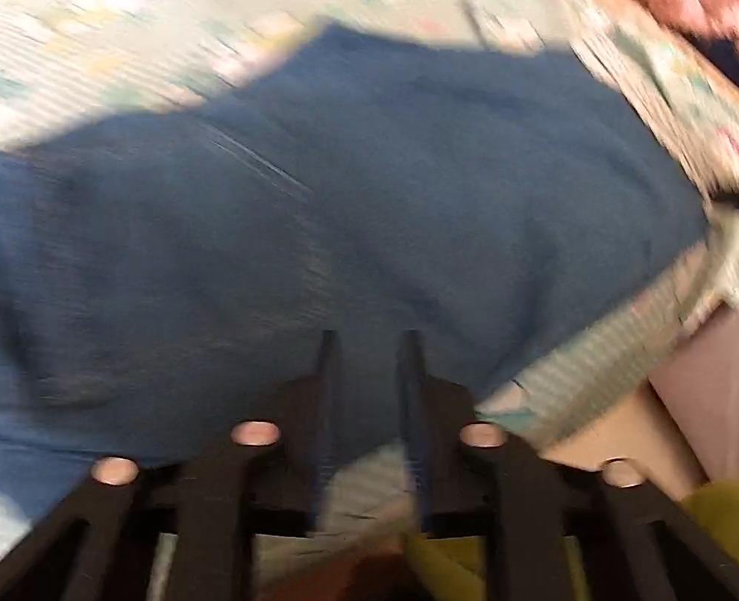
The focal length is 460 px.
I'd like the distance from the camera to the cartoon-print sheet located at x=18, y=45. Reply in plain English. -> By my estimate, the cartoon-print sheet located at x=18, y=45 is 21.9 centimetres from the camera.
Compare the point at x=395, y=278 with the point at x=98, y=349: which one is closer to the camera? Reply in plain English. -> Of the point at x=395, y=278 and the point at x=98, y=349, the shallower in depth is the point at x=98, y=349.
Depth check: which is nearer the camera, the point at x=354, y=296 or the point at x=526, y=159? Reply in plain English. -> Of the point at x=354, y=296 and the point at x=526, y=159, the camera is closer to the point at x=354, y=296.
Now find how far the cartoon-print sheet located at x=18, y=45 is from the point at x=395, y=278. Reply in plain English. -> distance from the point at x=395, y=278 to the cartoon-print sheet located at x=18, y=45 is roughly 31.4 centimetres
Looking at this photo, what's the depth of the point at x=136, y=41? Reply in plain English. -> Seen from the camera, the point at x=136, y=41 lies at a depth of 24.2 centimetres.
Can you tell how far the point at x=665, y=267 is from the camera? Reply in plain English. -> The depth of the point at x=665, y=267 is 25.0 centimetres.
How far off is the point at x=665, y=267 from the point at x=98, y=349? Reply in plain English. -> The point at x=665, y=267 lies at a distance from the point at x=98, y=349 of about 30.1 centimetres.
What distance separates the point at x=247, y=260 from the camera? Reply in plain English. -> The distance from the camera to the point at x=247, y=260 is 16.4 centimetres.
